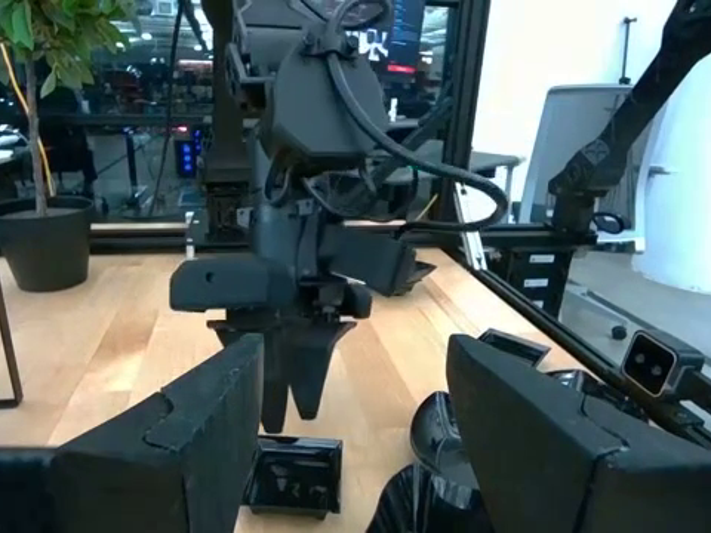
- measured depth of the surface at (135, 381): 16in
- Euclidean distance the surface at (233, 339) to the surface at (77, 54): 17in
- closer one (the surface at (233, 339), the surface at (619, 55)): the surface at (233, 339)
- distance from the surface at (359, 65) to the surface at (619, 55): 106in
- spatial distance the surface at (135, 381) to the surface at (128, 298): 8in
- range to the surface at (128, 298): 22in
